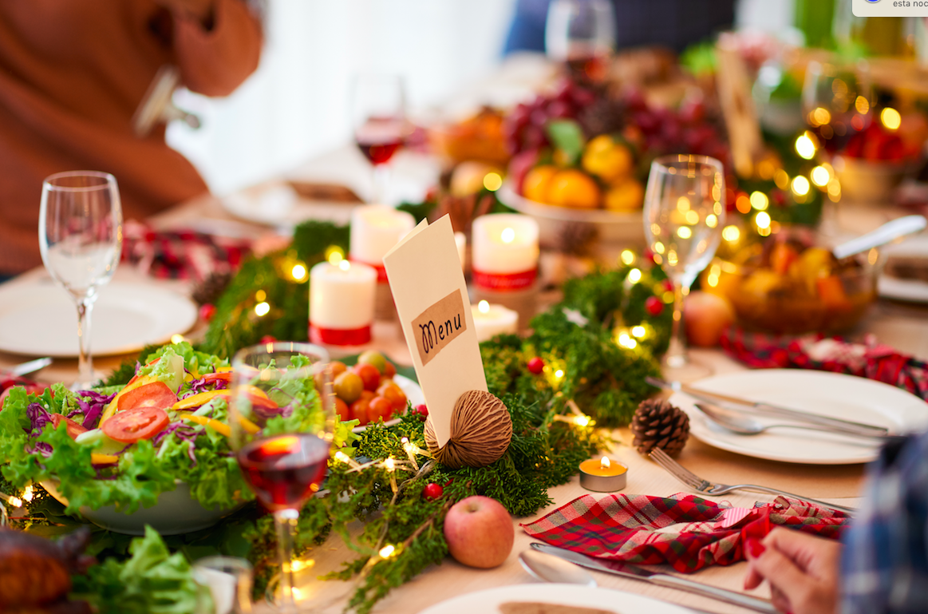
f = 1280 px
the menu card at <436, 318> measured width: 6.2 cm.
the wine glass with red wine at <283, 435> width: 7.3 cm.
the red plaid napkin at <675, 527> vs the wine glass with red wine at <283, 435> farther: The red plaid napkin.
